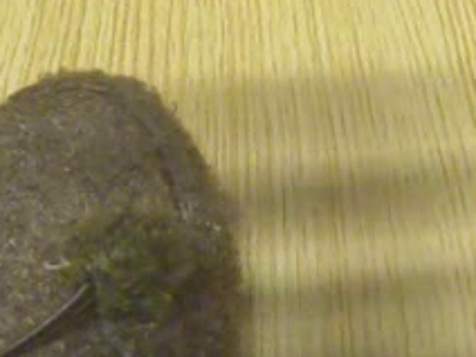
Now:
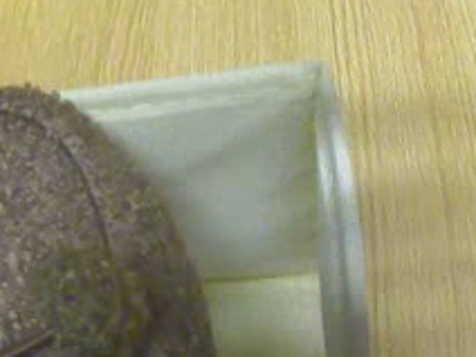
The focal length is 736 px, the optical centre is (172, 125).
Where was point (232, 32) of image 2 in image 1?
out of view
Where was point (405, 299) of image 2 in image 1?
out of view
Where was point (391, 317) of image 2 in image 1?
out of view
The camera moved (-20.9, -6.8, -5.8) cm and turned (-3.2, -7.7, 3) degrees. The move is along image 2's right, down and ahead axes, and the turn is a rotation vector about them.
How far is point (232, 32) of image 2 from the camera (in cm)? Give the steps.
In image 1: out of view, so can't triangulate
Depth by eye ≈ 41.5 cm
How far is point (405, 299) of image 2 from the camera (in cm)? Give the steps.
In image 1: out of view, so can't triangulate
Depth by eye ≈ 30.5 cm
